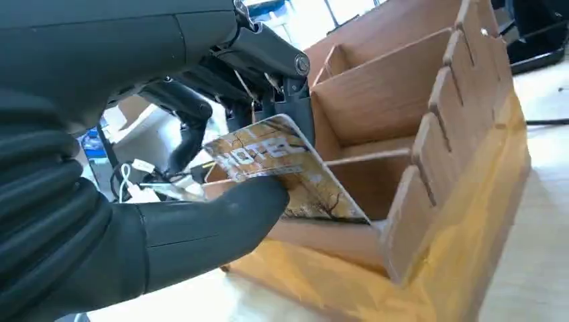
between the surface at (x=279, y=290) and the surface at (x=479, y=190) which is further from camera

surface at (x=279, y=290)

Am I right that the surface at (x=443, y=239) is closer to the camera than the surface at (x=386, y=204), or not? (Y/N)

Y

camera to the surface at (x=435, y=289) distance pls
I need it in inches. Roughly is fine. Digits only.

4

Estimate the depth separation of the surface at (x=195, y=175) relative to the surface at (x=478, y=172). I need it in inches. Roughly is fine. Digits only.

16

